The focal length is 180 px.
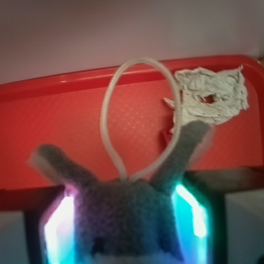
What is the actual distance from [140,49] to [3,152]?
20.4 cm

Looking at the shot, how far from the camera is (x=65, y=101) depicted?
218 mm

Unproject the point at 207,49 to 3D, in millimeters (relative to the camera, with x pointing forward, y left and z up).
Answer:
(190, -79, 87)

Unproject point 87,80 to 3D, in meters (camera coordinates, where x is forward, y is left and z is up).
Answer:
(0.206, 0.051, 0.059)

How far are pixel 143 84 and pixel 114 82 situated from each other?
3.7 centimetres

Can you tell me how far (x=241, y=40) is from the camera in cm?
17.6

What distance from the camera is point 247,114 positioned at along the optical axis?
0.751 ft

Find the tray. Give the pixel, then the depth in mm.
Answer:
(23, 126), 216 mm

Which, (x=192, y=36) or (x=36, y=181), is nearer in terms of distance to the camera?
(x=192, y=36)

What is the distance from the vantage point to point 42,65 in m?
0.174

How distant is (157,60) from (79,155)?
14.5 centimetres

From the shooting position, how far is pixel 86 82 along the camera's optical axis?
0.684 ft

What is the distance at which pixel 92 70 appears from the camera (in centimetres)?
20.5

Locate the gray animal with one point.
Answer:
(123, 209)

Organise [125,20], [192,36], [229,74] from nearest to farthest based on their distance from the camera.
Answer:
[125,20] < [192,36] < [229,74]

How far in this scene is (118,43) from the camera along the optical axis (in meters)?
0.158

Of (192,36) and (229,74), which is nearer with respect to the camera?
(192,36)

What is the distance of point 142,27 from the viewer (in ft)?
0.454

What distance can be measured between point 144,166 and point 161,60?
0.127 metres
